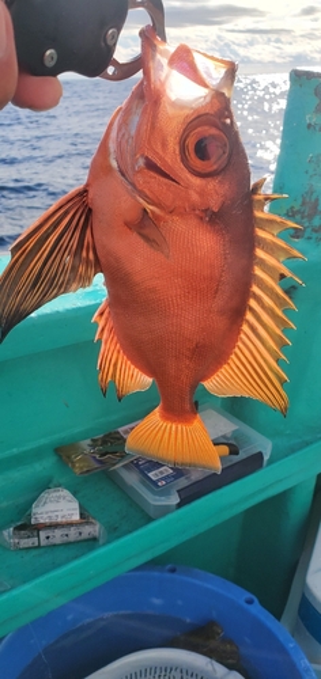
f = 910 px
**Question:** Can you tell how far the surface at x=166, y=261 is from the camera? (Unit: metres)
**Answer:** 0.623

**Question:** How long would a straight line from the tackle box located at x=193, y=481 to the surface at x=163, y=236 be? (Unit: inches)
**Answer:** 21.5

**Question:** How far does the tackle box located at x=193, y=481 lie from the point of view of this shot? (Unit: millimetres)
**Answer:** 1099

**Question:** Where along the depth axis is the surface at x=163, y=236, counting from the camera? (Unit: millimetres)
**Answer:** 610

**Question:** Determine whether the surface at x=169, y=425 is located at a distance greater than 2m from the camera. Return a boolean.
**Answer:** False

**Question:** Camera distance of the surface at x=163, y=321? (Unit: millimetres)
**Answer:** 648

